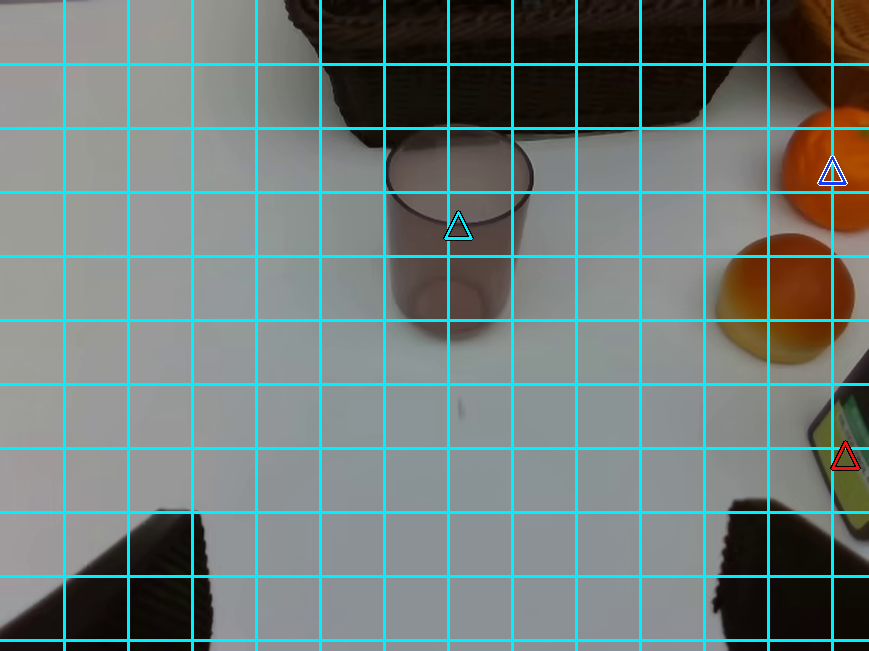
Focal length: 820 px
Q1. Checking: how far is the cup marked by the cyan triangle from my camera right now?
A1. ~0.352 m.

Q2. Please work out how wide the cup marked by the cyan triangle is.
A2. ~0.062 m.

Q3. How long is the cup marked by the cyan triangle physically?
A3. ~0.107 m.

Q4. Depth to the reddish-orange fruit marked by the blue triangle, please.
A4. ~0.470 m.

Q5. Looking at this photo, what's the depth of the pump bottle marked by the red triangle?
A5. ~0.366 m.

